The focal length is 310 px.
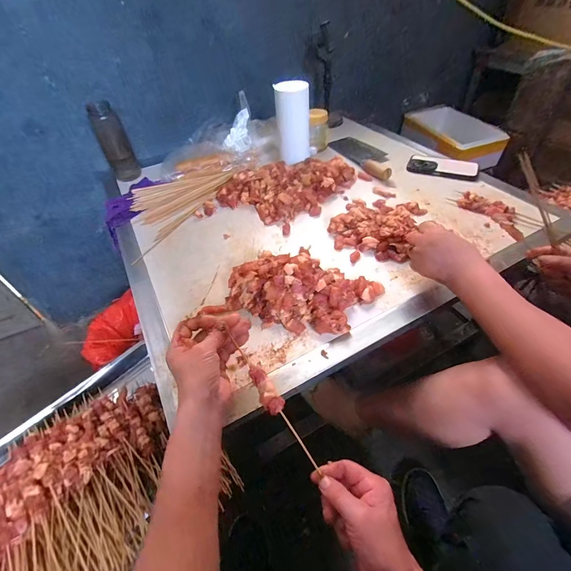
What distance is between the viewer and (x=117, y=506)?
490mm

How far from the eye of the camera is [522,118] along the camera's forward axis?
115.1cm

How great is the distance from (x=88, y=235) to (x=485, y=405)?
1129 mm

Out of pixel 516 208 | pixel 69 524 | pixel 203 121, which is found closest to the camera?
pixel 69 524

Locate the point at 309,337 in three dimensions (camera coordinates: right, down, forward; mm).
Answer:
(38, 83, 488)

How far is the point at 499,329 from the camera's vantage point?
1.343ft

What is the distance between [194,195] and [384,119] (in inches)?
35.56

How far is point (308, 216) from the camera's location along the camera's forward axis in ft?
2.298

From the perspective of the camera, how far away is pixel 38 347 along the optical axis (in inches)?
43.74

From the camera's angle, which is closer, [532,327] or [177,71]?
[532,327]

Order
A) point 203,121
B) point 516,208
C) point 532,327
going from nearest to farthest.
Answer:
point 532,327, point 516,208, point 203,121

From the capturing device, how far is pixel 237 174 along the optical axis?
750 millimetres

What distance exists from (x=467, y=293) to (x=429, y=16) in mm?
1022

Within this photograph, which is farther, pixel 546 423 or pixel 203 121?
pixel 203 121

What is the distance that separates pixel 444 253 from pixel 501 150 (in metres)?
1.029

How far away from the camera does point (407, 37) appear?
3.383 ft

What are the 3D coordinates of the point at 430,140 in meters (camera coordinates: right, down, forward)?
(0.579, -0.579, 1.227)

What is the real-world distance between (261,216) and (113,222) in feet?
1.149

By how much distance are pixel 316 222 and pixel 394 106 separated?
2.812 ft

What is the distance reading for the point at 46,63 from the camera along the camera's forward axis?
718mm

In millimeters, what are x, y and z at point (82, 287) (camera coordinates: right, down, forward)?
(-736, 6, 1118)

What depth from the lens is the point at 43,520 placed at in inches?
17.53

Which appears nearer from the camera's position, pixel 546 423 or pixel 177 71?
pixel 546 423
